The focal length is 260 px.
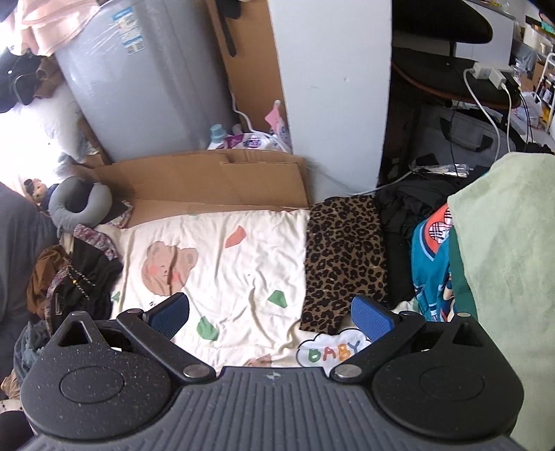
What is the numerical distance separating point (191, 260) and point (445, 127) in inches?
34.51

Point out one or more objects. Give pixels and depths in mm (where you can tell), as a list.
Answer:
- teal printed garment [430,271]: 481 mm
- light green cloth [503,260]
- white pillar [333,87]: 472 mm

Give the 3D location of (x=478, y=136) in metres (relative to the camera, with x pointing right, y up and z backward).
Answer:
(0.602, 0.300, -0.556)

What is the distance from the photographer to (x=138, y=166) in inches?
32.38

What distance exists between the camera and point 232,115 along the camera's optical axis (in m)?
0.911

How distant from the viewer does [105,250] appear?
768 millimetres

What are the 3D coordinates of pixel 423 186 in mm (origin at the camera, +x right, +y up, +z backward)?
(364, 126, -562)

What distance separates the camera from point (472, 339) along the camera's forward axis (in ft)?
0.219

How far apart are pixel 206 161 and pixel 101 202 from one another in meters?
0.499

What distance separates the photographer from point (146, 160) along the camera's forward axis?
2.590 ft

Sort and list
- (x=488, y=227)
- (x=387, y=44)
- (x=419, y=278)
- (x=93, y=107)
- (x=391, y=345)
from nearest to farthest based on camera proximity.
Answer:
(x=391, y=345) < (x=488, y=227) < (x=387, y=44) < (x=419, y=278) < (x=93, y=107)

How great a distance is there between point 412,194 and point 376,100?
24.8cm

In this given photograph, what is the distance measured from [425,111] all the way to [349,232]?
17.78 inches

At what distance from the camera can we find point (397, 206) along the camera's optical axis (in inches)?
25.26

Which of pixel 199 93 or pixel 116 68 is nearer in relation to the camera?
pixel 116 68

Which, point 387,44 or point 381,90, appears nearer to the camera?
point 387,44

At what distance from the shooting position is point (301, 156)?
62.9cm

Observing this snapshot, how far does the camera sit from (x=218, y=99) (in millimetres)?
817
